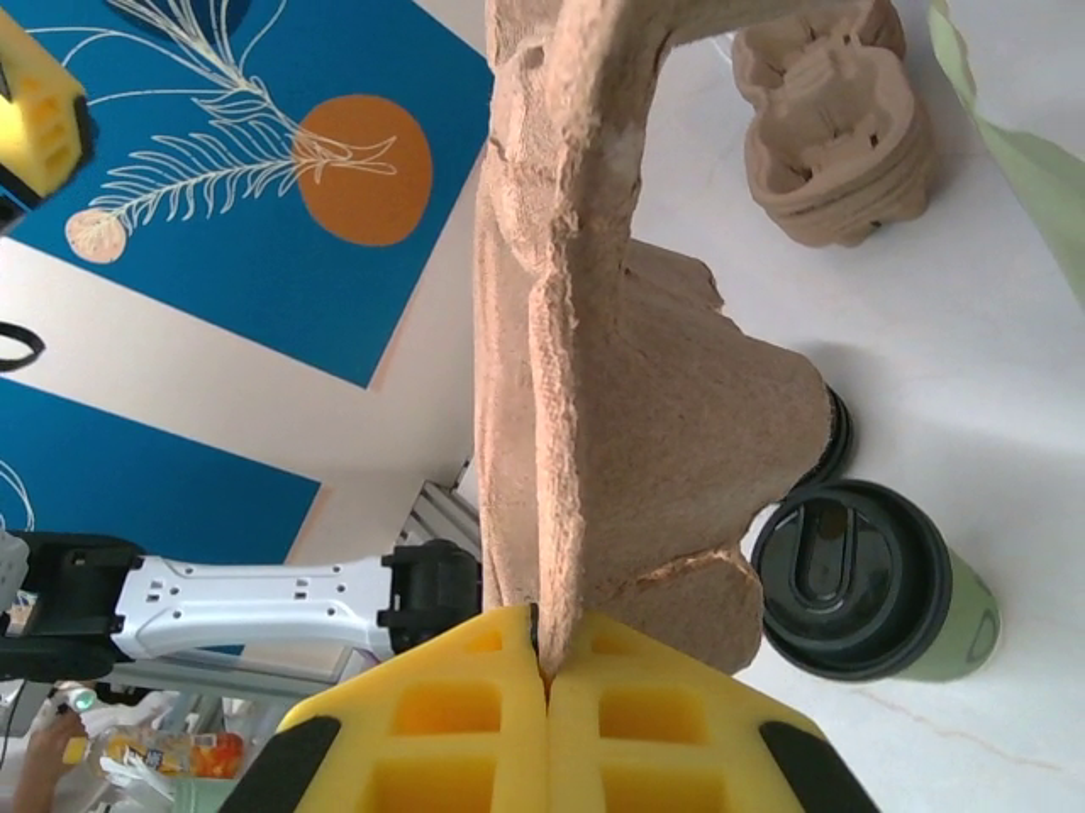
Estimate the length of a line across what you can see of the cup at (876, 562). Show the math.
Physical size ≈ 8.1 cm
Edge pixels: (876, 485), (876, 678)
Size in pixels = 678 - 485 = 193 px
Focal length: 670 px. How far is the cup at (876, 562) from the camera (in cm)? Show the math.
Depth = focal length * physical size / size in pixels = 670 * 8.1 / 193 = 28.1 cm
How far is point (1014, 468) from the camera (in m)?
0.35
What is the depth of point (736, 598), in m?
0.11
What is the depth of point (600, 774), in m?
0.06
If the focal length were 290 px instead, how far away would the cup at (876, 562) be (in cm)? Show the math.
Depth = focal length * physical size / size in pixels = 290 * 8.1 / 193 = 12.2 cm
